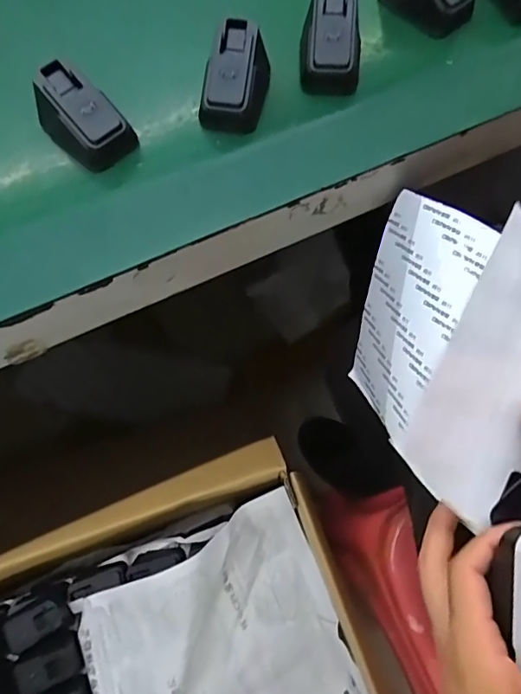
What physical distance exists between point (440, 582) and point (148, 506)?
360 mm

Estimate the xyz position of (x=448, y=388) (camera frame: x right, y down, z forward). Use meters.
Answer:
(0.103, 0.022, 0.264)

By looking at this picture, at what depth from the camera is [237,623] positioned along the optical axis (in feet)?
1.76

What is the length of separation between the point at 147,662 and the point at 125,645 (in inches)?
1.16

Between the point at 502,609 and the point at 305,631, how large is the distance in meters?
0.35

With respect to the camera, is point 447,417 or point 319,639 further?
point 319,639

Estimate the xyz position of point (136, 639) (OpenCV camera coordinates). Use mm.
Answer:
(-131, 309, 510)

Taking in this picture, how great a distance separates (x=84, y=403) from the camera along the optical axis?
39.55 inches

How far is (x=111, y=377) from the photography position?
991 mm

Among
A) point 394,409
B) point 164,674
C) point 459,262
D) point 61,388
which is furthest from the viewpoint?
point 61,388

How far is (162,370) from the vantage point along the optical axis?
1.00 metres

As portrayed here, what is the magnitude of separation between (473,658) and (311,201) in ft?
0.89

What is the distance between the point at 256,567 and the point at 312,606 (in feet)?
0.24

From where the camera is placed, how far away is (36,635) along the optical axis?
514 mm

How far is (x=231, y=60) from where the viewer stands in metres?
0.33

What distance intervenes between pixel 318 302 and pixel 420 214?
0.75 meters

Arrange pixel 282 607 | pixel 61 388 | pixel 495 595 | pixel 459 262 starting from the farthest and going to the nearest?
pixel 61 388 > pixel 282 607 > pixel 459 262 > pixel 495 595

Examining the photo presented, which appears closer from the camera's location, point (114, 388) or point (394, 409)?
point (394, 409)

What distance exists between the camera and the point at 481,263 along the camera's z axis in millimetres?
309

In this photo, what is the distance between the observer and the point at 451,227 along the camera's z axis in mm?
319

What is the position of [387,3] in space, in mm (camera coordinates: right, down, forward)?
(104, -281, 395)

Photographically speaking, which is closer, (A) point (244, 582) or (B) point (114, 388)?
(A) point (244, 582)

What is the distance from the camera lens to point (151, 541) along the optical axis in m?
0.61
